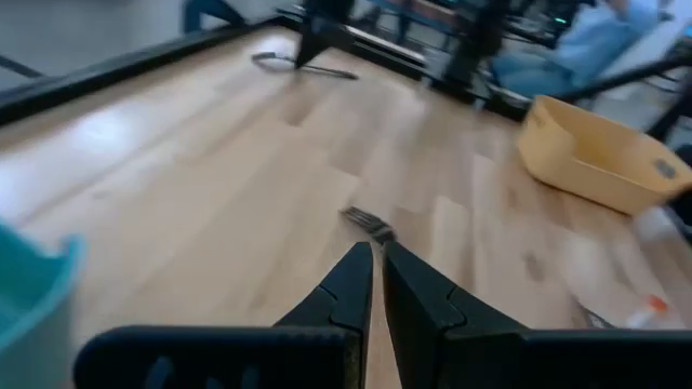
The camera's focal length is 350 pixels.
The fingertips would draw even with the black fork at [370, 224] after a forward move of 0.190 m.
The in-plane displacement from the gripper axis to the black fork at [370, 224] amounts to 0.009 m right and 0.074 m down.
